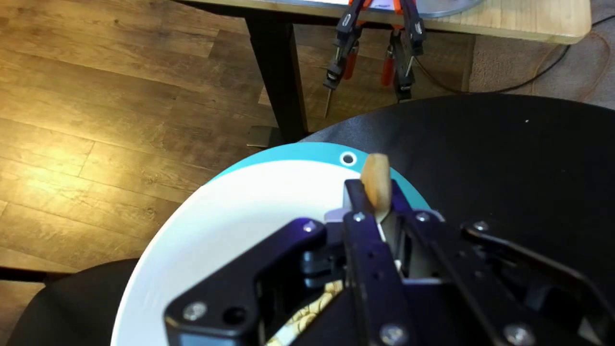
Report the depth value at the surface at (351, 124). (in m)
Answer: Roughly 0.51m from the viewpoint.
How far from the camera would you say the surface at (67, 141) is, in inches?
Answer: It's roughly 53in from the lens.
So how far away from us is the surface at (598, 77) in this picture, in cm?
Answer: The camera is 134cm from the surface at (598, 77).
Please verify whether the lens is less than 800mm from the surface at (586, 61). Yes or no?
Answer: No.
